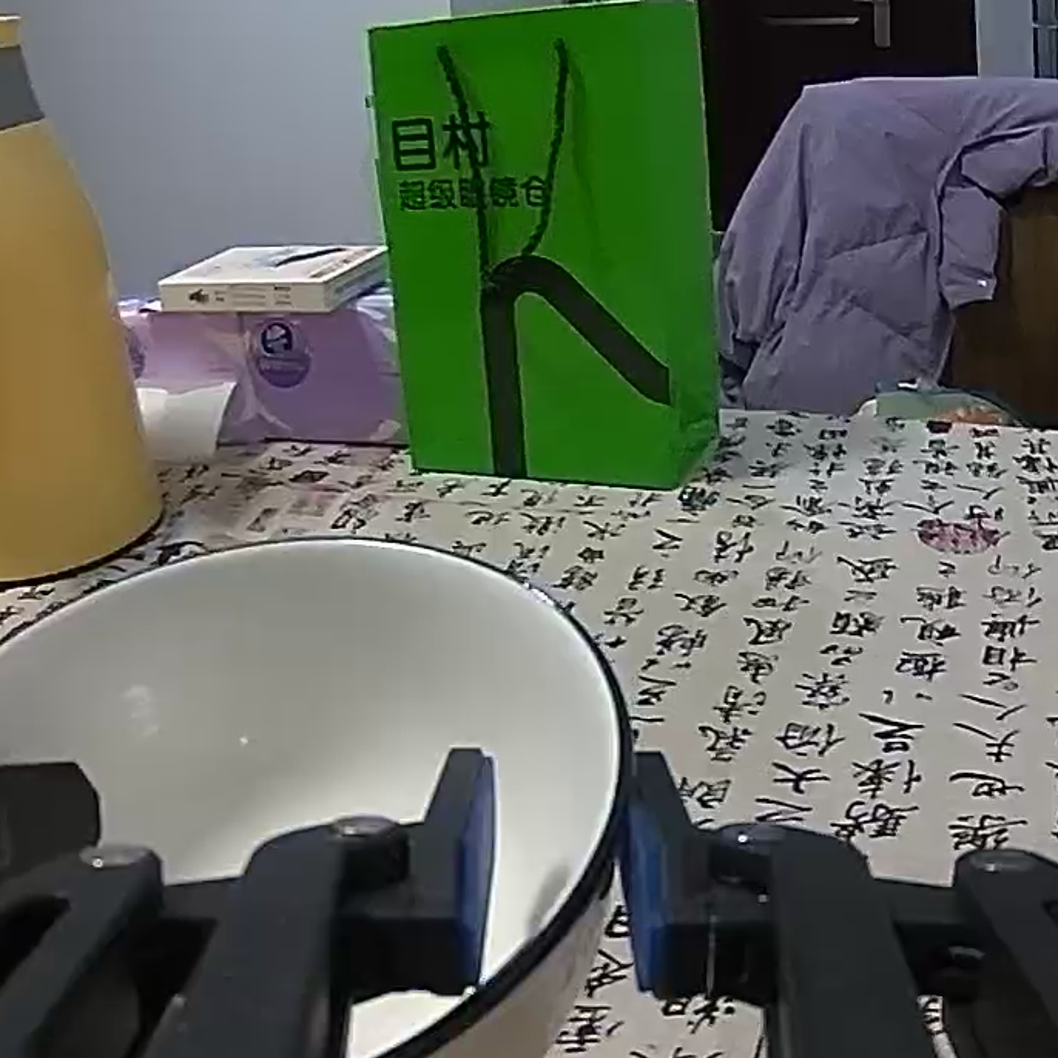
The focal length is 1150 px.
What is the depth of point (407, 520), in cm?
64.5
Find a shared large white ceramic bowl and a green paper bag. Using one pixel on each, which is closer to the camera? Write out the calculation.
Shared large white ceramic bowl: at (235, 699), depth ~ 19.0 cm
Green paper bag: at (543, 156), depth ~ 62.0 cm
Depths: 19.0 < 62.0
Answer: shared large white ceramic bowl
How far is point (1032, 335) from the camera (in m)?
1.185
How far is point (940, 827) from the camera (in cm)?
38.3
